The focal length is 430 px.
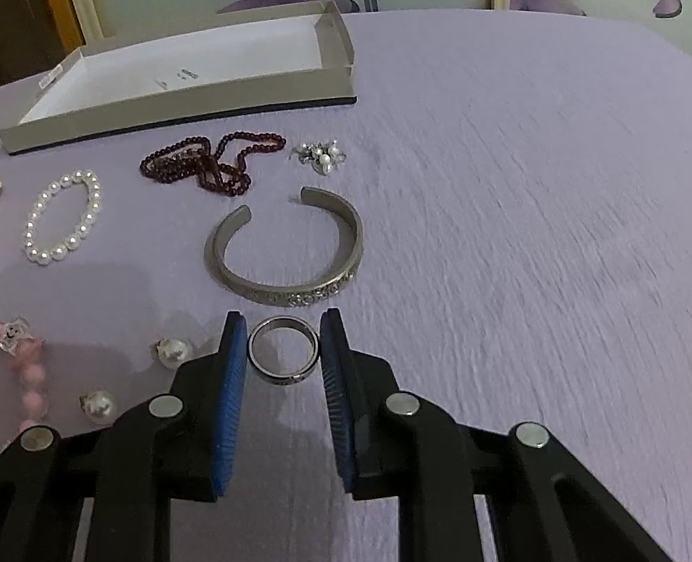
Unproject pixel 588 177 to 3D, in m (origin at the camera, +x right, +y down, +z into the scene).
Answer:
(0.145, -0.054, 0.218)

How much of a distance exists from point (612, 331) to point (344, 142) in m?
0.179

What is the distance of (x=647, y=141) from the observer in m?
0.242

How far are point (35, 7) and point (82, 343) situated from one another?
2.657 metres

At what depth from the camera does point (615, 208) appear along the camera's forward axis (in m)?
0.202

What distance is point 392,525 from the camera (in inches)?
4.72

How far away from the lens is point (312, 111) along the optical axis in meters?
0.271

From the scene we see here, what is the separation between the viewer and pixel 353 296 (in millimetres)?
176

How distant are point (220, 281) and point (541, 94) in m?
0.268

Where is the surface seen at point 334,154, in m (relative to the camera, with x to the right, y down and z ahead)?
(-0.006, -0.071, 0.235)

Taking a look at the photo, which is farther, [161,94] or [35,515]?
[161,94]

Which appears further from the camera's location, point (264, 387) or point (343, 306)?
point (343, 306)

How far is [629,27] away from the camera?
0.413m

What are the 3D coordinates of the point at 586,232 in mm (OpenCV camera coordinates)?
(123, -20, 192)

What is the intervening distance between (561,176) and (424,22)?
0.269 m

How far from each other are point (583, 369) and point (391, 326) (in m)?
0.081

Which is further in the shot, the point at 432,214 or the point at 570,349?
the point at 432,214

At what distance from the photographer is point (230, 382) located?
89 mm

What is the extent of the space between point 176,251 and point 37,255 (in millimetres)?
84

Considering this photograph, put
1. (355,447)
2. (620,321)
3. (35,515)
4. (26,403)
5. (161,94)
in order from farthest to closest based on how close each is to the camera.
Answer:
(161,94) → (620,321) → (26,403) → (355,447) → (35,515)

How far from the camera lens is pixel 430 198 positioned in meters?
0.211

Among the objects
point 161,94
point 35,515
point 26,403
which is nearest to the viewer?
point 35,515

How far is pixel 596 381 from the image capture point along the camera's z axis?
5.72 inches
